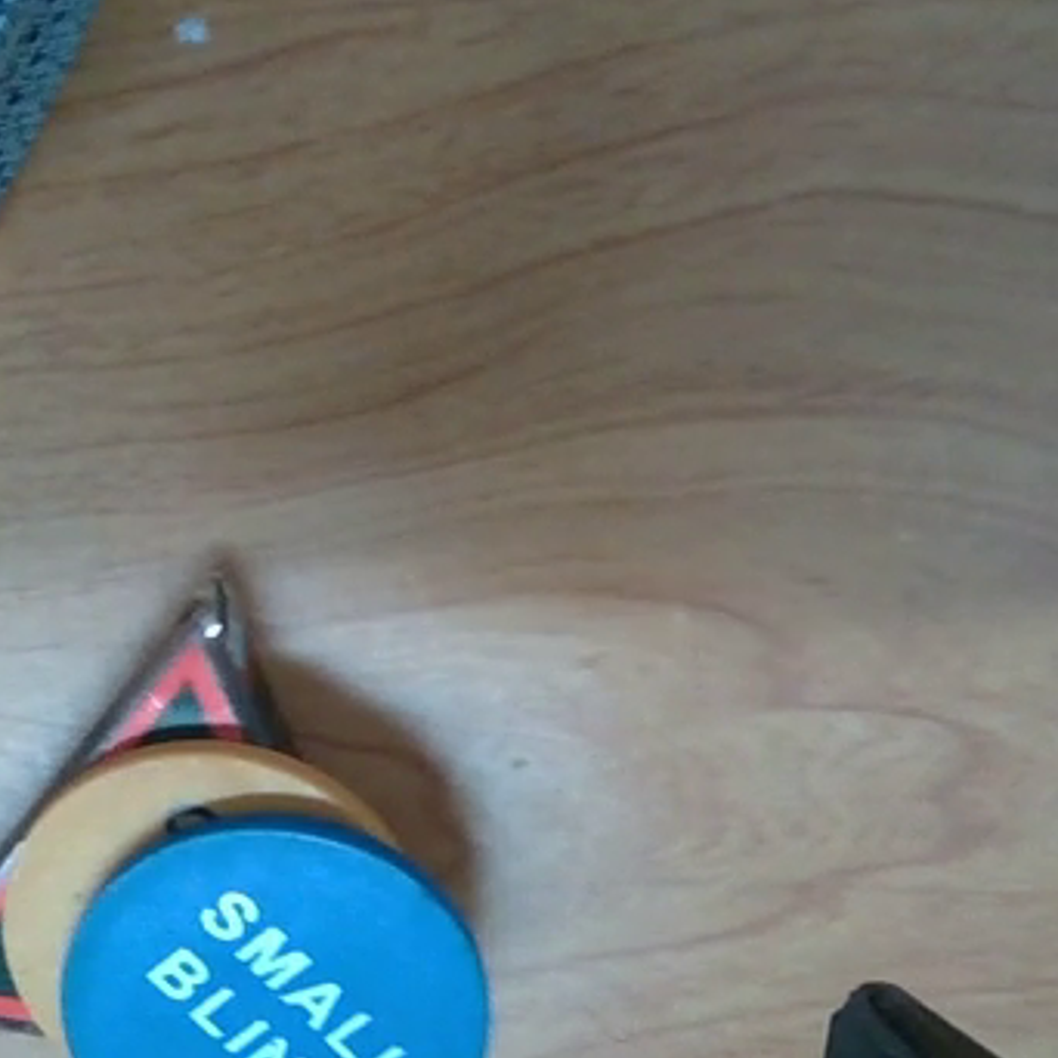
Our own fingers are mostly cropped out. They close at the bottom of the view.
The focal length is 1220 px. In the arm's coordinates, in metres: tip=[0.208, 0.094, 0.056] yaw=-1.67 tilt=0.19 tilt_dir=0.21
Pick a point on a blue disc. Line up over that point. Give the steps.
Blue disc: at (270, 982)
Where the gripper would land: (420, 754)
Gap right in the image ≈ -0.016 m
Gap up in the image ≈ -0.020 m
Image right, in the arm's axes = (cos(yaw), sin(yaw)) = (cos(-1.67), sin(-1.67)) = (-0.099, -0.995)
Image up, in the arm's axes = (-sin(yaw), cos(yaw)) = (0.995, -0.099)
Move = gap right · image right + gap up · image up = -0.016 · (-0.099, -0.995) + (-0.020) · (0.995, -0.099) = (-0.018, 0.018) m
Goal = tip + move = (0.208, 0.094) + (-0.018, 0.018) = (0.190, 0.112) m
Length of the move = √((-0.018)² + 0.018²) = 0.025 m
Lined up before moving (within 0.02 m)? 0.025 ≥ 0.02, so no
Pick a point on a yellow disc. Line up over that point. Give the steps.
Yellow disc: at (119, 805)
Where the gripper would land: (420, 754)
Gap right in the image ≈ -0.033 m
Gap up in the image ≈ -0.001 m
Image right, in the arm's axes = (cos(yaw), sin(yaw)) = (cos(-1.67), sin(-1.67)) = (-0.099, -0.995)
Image up, in the arm's axes = (-sin(yaw), cos(yaw)) = (0.995, -0.099)
Move = gap right · image right + gap up · image up = -0.033 · (-0.099, -0.995) + (-0.001) · (0.995, -0.099) = (0.002, 0.033) m
Goal = tip + move = (0.208, 0.094) + (0.002, 0.033) = (0.210, 0.127) m
Length of the move = √(0.002² + 0.033²) = 0.033 m
Lined up before moving (within 0.02 m)? 0.033 ≥ 0.02, so no
